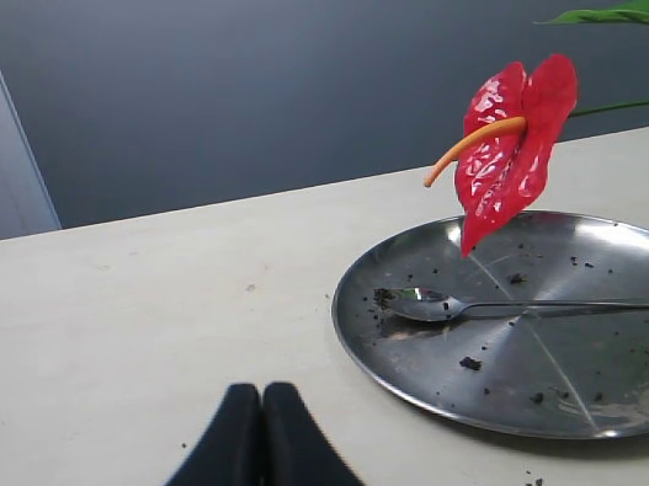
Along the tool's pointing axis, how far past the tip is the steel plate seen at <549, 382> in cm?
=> 23.0 cm
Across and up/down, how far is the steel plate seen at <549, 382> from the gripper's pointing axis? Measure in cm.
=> Right by 18.3 cm, then down by 12.8 cm
